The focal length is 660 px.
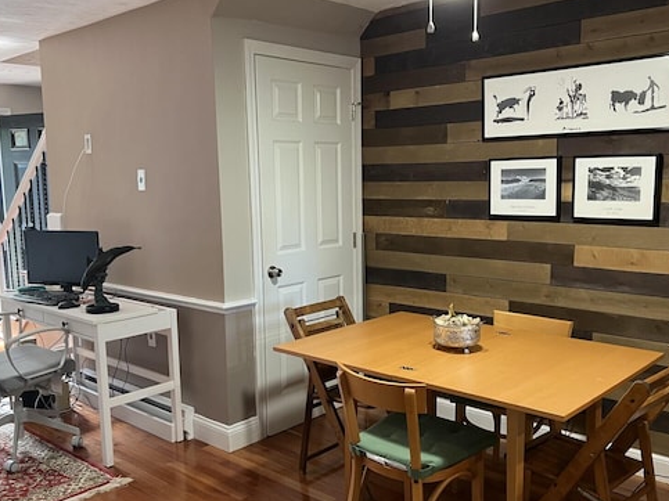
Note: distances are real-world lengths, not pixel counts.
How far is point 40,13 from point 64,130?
874 millimetres

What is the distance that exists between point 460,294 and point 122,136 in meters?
2.16

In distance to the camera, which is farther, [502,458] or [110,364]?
[110,364]

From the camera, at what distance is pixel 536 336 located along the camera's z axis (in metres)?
2.92

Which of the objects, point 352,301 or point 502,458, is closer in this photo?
point 502,458

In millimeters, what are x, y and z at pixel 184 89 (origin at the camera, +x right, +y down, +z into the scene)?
(-782, -841, 3448)

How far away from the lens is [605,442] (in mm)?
2078

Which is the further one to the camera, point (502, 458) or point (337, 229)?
point (337, 229)

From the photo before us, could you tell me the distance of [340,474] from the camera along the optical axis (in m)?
3.19

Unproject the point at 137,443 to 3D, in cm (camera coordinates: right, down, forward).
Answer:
(-109, 107, 357)

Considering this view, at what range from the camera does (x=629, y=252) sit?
10.1 ft

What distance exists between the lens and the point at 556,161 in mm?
3267

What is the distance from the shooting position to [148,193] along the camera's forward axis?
3750mm

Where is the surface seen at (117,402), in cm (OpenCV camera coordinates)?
(-111, 77, 330)

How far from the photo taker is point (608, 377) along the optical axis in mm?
2351

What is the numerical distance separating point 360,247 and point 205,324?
1135 millimetres

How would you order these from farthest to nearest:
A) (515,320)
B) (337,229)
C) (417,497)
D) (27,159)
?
(27,159)
(337,229)
(515,320)
(417,497)

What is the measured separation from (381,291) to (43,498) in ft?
7.14

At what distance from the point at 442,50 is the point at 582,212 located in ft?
3.87

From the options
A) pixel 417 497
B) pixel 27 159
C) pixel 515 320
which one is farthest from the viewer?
pixel 27 159

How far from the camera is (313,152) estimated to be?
3822 millimetres

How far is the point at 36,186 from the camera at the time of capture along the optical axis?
560 cm

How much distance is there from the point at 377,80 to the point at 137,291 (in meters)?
1.91
